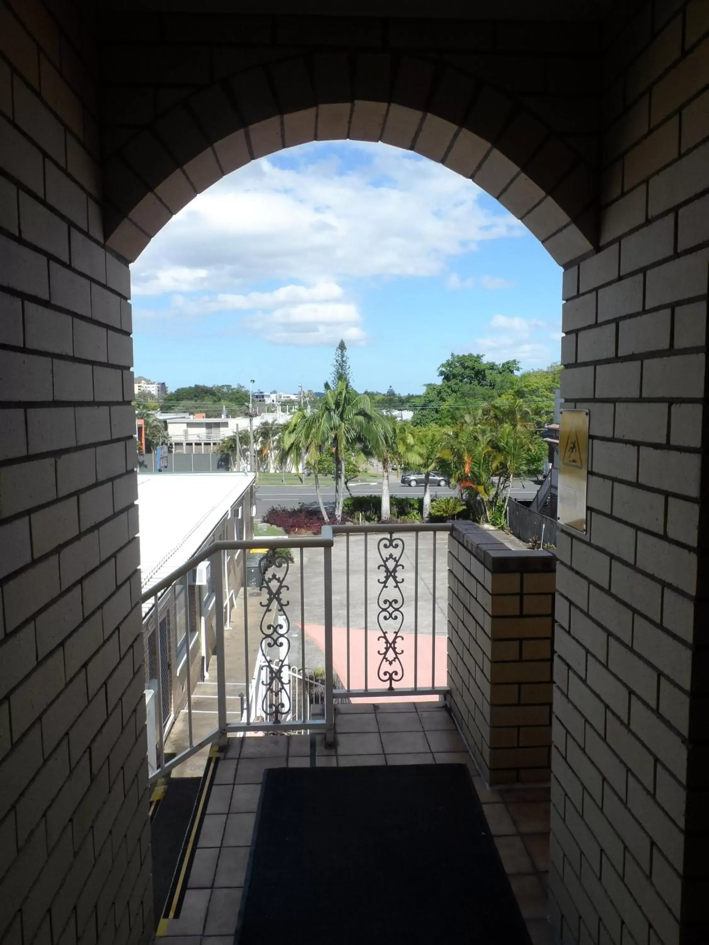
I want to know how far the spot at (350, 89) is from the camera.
2.4m
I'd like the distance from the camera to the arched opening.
2.4m
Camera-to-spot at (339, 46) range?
2.3m
